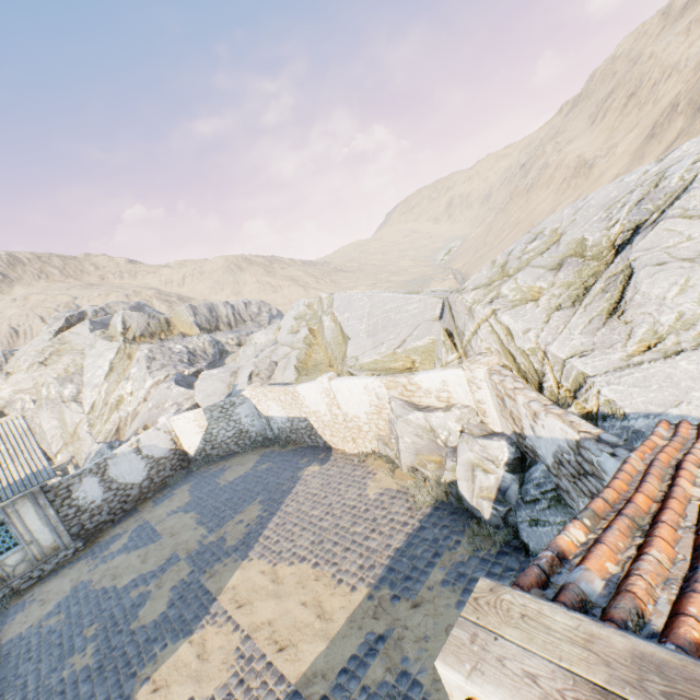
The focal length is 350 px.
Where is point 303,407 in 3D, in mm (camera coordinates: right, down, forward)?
(-2038, 2517, 15344)

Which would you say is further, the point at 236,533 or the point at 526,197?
the point at 526,197

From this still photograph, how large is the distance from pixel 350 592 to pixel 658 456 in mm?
6810

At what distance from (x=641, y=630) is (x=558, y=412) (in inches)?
189

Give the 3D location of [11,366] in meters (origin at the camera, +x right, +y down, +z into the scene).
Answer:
(-38.23, 1.91, 39.53)

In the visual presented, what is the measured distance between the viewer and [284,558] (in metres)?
9.47

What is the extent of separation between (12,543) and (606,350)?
69.1 feet

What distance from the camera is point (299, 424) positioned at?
16.2 metres

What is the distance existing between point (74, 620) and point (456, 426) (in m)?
12.7

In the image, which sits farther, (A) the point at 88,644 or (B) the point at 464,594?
(A) the point at 88,644

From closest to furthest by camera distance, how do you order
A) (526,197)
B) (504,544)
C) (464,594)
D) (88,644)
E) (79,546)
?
(464,594) → (504,544) → (88,644) → (79,546) → (526,197)

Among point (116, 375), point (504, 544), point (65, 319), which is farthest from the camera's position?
point (65, 319)

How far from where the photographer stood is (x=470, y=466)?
8.10 metres

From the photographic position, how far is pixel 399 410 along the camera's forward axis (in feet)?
34.6

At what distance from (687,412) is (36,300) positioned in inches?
4055

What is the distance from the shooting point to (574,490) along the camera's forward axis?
18.3 ft

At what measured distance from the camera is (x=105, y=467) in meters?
16.8

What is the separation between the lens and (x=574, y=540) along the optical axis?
2.02 m

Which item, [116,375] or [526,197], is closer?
[116,375]

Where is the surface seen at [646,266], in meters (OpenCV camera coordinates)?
(6.09, -1.72, 7.18)

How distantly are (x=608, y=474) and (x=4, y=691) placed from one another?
14.5m

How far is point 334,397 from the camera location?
43.6ft

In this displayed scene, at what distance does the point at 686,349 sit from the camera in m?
5.93
